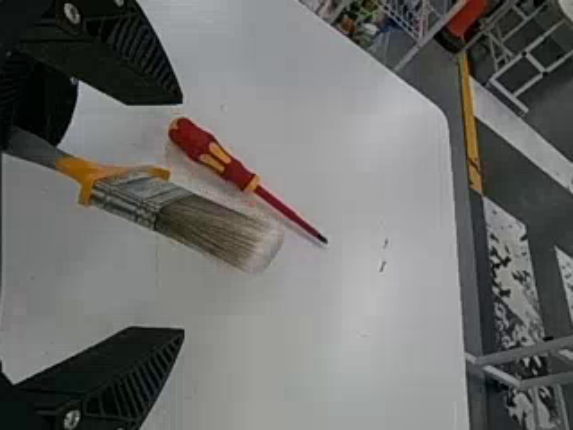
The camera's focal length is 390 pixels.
Check: the brush at (181, 215) nearer than 8 cm to camera? Return a boolean.
False
i need the depth for pixel (203, 178)
I need it in centimetres. Number only.
40.2
Please verify whether the lens is less than 90 cm from pixel (287, 228). Return a boolean.
True
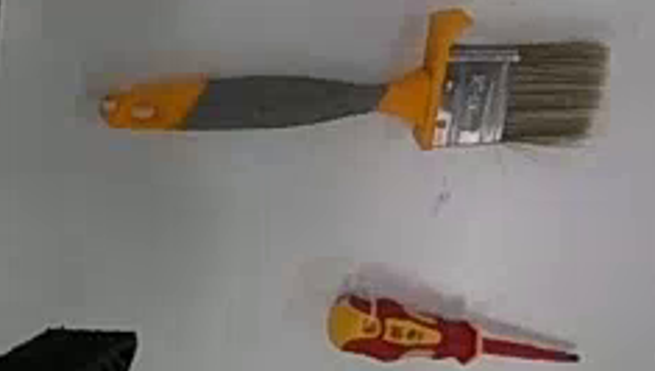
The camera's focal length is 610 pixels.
Check: the paintbrush at (288, 99) nearer than 20 cm to camera? Return a boolean.
False
i need the depth for the screwdriver at (416, 336)
I need it in centimetres. Number only.
34.2
Please verify whether the lens is less than 10 cm from pixel (157, 18). Return a boolean.
False
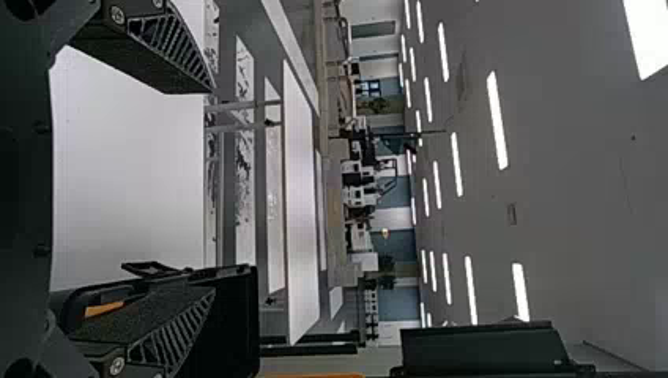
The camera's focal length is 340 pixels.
Check: the toolbox at (237, 318) nearer than 30 cm to camera? Return a boolean.
False
i need the depth for pixel (70, 175)
I need it in centimetres. Number only.
40.6
Please verify whether the lens is less than 2000 cm from pixel (361, 257). Return a boolean.
True
